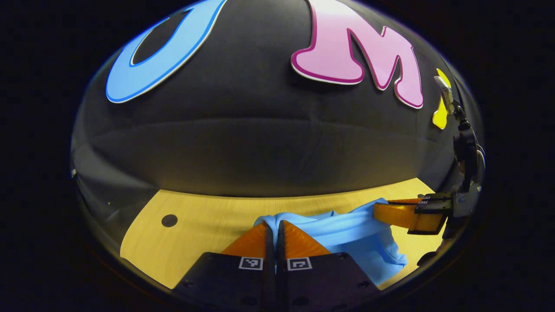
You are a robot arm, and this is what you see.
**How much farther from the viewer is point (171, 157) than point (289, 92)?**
Approximately 0.060 meters.

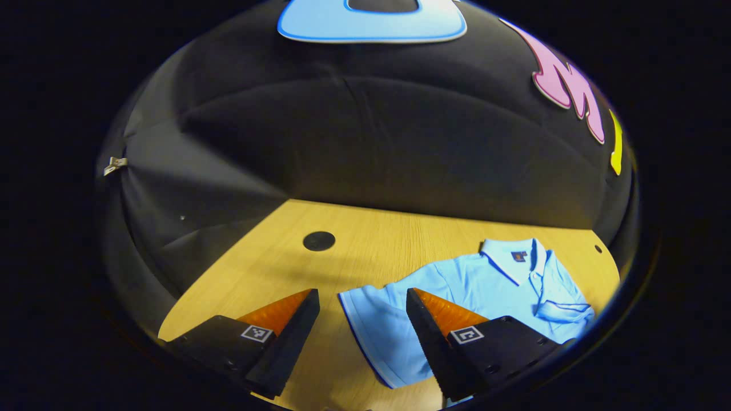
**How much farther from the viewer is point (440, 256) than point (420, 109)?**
Approximately 0.041 meters.

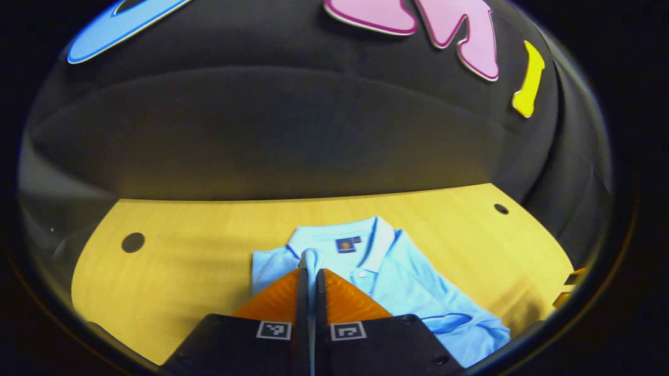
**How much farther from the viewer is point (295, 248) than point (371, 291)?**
Approximately 0.052 meters.

